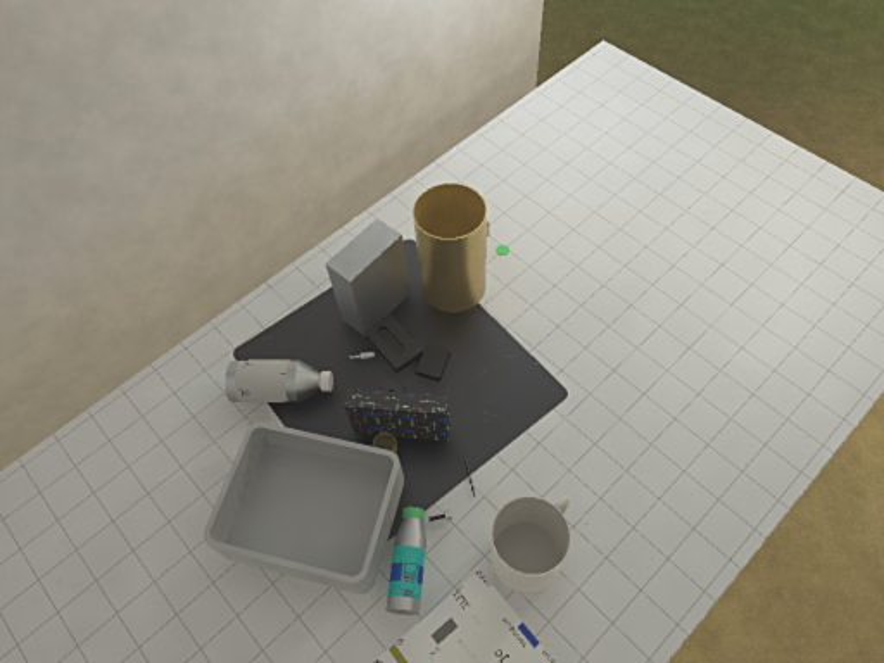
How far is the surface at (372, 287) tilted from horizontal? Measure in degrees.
90 degrees.
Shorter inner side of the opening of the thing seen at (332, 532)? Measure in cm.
16.4 cm.
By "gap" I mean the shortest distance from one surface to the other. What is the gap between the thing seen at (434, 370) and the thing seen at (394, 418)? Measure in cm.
7.1 cm.
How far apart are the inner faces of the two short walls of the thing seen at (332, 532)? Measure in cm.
21.1 cm.
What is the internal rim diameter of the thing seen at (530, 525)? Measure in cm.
9.4 cm.
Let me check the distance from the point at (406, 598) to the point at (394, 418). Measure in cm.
24.0 cm.
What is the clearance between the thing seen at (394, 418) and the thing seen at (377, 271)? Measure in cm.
14.5 cm.
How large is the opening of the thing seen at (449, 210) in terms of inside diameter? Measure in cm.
10.7 cm.
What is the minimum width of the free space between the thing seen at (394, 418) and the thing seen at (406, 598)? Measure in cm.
11.5 cm.
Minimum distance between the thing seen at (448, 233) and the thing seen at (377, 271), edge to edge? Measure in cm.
2.0 cm.
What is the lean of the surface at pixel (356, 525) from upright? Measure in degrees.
90 degrees.
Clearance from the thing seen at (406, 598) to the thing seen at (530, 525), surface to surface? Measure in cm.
8.7 cm.
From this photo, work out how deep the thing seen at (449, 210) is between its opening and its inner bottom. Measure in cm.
18.6 cm.
